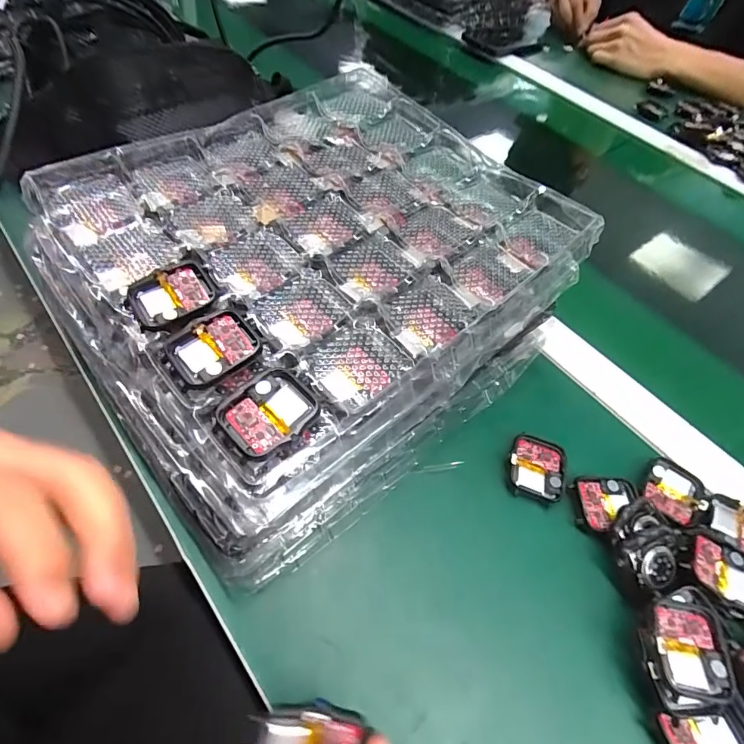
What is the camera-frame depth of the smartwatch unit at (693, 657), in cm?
22.3
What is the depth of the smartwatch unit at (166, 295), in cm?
24.2
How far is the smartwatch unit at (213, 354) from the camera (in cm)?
22.7
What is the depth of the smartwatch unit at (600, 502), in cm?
28.2
